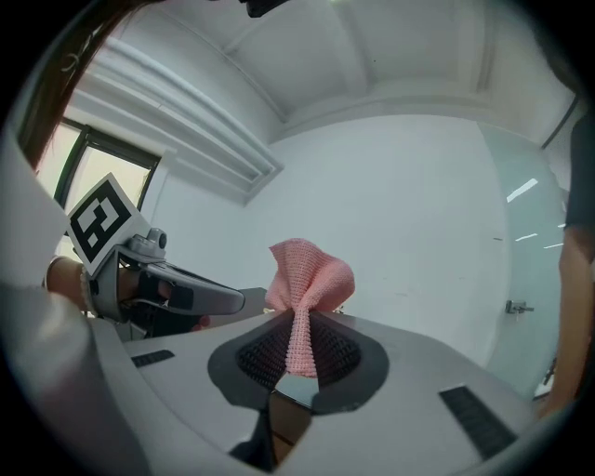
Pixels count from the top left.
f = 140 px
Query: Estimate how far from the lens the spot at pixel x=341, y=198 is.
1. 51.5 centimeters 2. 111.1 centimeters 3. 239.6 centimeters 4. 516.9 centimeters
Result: 2
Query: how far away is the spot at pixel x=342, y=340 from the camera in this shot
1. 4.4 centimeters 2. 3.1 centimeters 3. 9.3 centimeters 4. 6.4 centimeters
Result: 4
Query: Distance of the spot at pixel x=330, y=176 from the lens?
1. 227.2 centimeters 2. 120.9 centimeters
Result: 2
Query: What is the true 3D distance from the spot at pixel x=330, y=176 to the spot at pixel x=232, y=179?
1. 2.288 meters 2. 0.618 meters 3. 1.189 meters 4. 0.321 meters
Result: 3
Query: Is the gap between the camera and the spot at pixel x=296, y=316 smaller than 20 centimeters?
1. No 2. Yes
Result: 2
